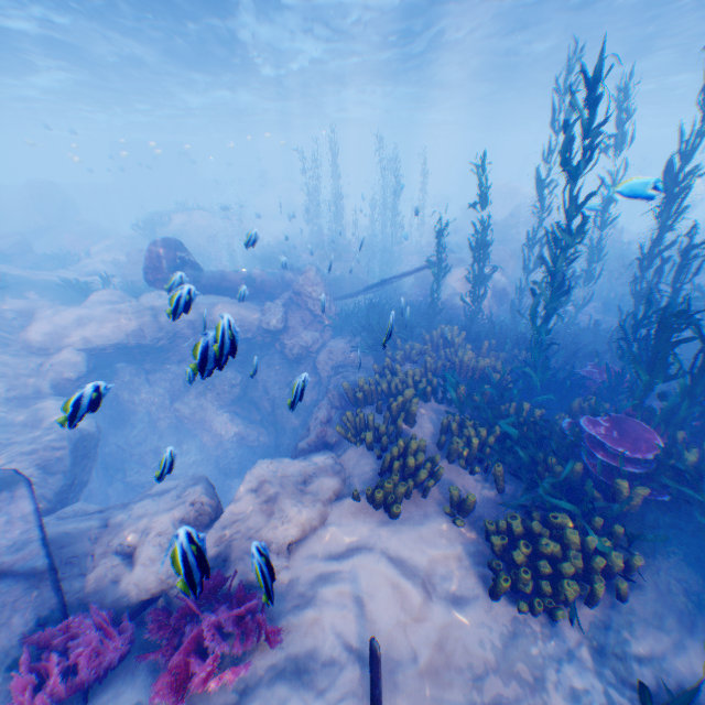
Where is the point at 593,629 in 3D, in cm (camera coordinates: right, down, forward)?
(304, 350, 445)

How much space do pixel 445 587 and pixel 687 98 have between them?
50598 mm

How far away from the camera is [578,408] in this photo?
7551 millimetres

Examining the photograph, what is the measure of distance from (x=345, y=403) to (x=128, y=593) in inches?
224

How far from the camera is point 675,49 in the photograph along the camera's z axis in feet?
71.0

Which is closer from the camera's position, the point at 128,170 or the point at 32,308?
the point at 32,308

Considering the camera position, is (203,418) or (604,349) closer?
(604,349)

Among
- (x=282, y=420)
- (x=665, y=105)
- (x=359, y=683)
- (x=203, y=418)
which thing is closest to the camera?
(x=359, y=683)

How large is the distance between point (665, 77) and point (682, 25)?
12.0 metres

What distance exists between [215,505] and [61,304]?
558 inches

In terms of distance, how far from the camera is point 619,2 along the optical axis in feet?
53.1

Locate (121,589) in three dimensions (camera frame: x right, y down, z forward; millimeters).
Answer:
(-3163, 3254, 4832)

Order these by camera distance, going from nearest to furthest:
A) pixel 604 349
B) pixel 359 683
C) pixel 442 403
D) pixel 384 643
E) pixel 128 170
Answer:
pixel 359 683
pixel 384 643
pixel 442 403
pixel 604 349
pixel 128 170

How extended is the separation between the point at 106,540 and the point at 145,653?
85.7 inches

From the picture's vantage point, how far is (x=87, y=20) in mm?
17562

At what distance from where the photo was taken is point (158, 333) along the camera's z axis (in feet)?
44.0

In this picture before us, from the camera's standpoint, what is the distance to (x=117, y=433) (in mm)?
13992

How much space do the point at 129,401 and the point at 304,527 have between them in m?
12.0

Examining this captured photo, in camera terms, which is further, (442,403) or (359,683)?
(442,403)

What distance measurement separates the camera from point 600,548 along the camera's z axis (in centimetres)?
454

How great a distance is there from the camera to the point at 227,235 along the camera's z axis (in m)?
28.6

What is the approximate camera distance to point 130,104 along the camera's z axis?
34.8 m

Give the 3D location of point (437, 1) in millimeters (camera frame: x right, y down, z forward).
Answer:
(3873, -15917, 15992)
